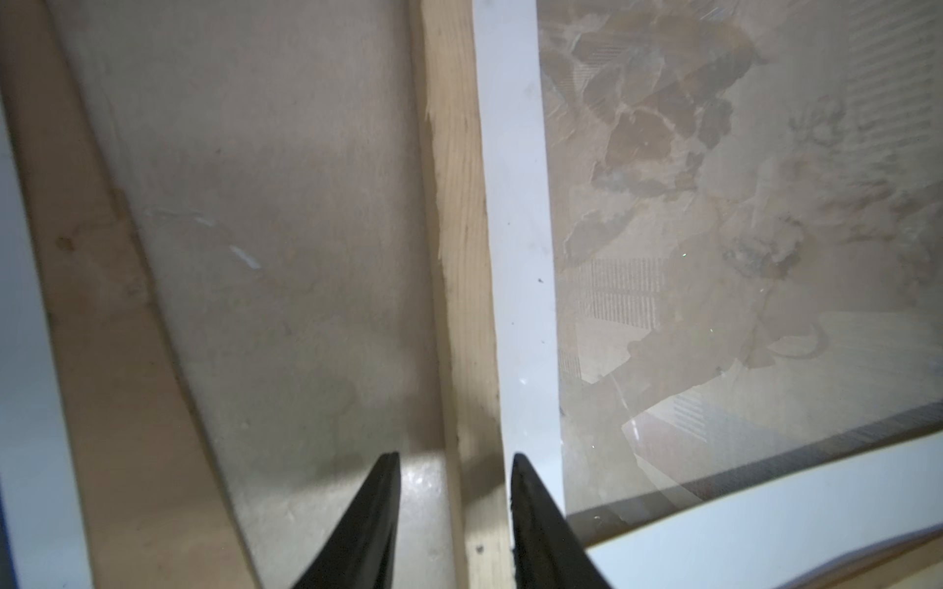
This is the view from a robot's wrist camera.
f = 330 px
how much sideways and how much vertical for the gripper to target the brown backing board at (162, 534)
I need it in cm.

8.5 to the left, 1.7 down

